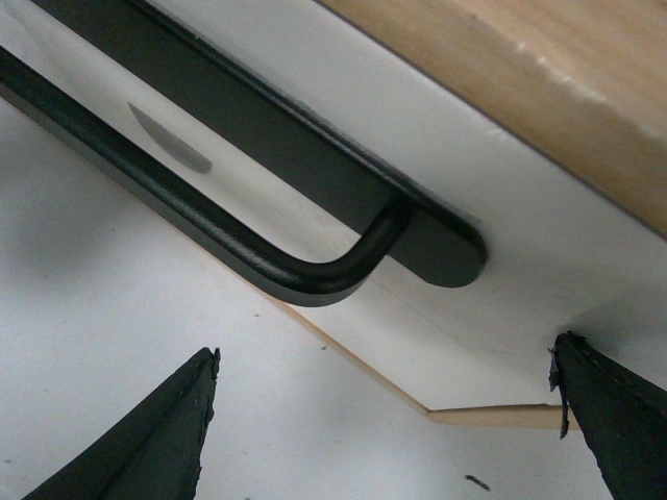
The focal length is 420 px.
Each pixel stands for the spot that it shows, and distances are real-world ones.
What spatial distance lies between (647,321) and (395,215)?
53 millimetres

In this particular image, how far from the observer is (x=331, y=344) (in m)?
0.245

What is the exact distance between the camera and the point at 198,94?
0.339ft

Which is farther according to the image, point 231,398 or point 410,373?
point 231,398

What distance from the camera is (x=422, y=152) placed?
0.079 metres

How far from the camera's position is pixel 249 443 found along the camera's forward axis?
0.224m

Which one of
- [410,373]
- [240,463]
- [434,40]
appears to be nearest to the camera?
[434,40]

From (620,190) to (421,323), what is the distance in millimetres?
88

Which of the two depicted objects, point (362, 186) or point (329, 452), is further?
point (329, 452)

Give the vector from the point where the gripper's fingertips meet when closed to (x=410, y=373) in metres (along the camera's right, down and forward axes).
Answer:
(0.029, 0.034, 0.098)

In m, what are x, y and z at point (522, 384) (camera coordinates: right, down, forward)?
(0.060, 0.042, 0.132)

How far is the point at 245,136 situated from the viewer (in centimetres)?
10.5

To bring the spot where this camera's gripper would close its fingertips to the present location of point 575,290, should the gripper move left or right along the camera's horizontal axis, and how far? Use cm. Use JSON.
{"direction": "right", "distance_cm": 4.1}

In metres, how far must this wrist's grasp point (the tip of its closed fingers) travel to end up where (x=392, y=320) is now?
0.059

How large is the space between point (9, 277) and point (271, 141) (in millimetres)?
221

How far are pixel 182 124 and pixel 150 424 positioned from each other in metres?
0.096

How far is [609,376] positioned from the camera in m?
0.081

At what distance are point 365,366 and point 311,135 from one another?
6.89 inches

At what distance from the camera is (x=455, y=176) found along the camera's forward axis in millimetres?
78

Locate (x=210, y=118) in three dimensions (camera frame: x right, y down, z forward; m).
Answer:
(-0.033, -0.036, 0.109)

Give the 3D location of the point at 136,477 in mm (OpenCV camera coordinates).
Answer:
(-33, 37, 68)

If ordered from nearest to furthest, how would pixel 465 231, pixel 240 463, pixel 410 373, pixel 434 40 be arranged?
pixel 434 40, pixel 465 231, pixel 410 373, pixel 240 463

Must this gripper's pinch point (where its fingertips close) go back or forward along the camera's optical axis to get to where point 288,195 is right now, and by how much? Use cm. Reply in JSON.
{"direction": "forward", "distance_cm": 2.6}

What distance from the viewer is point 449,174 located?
0.258 feet

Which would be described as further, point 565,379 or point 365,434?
point 365,434

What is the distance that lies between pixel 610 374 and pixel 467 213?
43mm

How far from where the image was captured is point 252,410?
0.230 m
